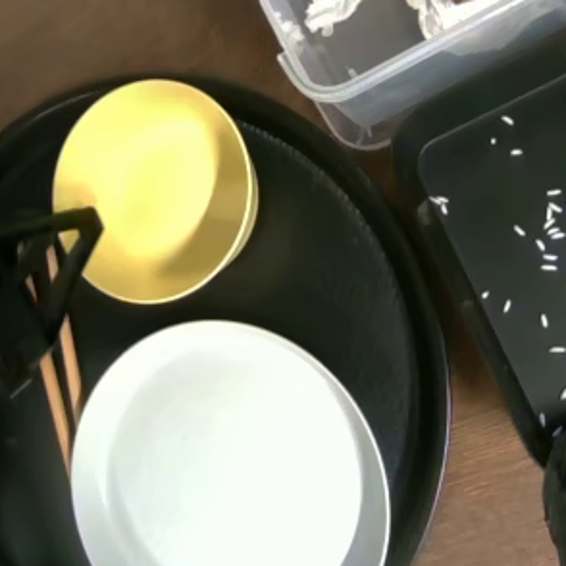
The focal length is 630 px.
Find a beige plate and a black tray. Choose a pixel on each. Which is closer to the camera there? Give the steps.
Beige plate: at (153, 166), depth ≈ 38.3 cm
Black tray: at (322, 283), depth ≈ 34.7 cm
Compare the depths: 34.7 < 38.3
Closer to the camera: black tray
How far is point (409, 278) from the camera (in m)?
0.321
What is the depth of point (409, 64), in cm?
25.1
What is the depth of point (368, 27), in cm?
34.2
